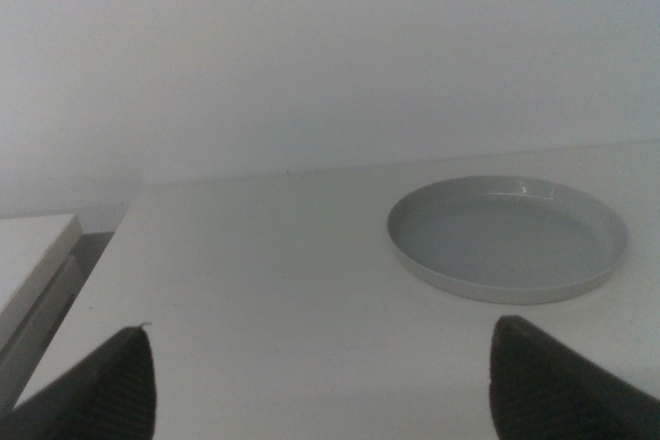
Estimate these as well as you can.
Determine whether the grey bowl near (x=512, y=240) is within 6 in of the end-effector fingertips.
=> Nope.
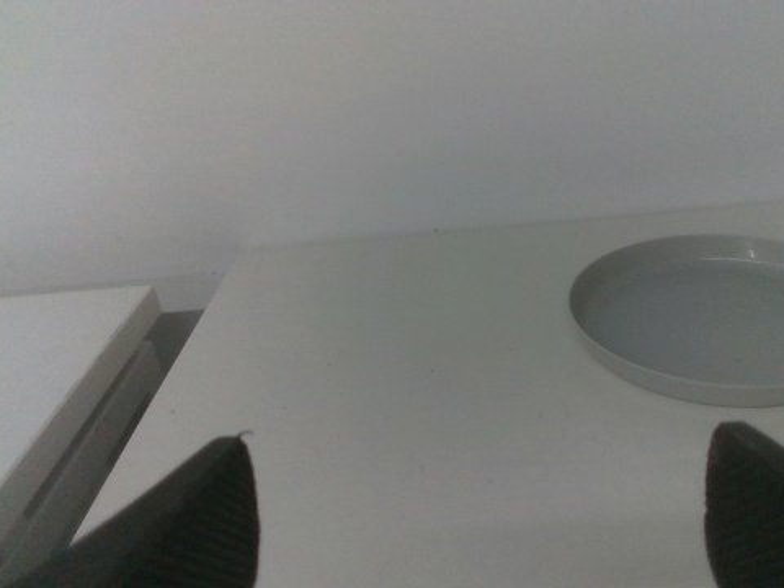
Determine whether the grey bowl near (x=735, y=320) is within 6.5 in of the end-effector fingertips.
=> Nope.
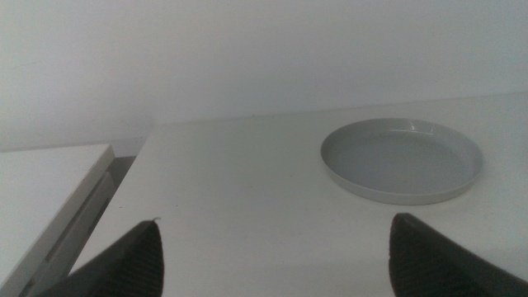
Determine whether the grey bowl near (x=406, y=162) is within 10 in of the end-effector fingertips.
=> Nope.
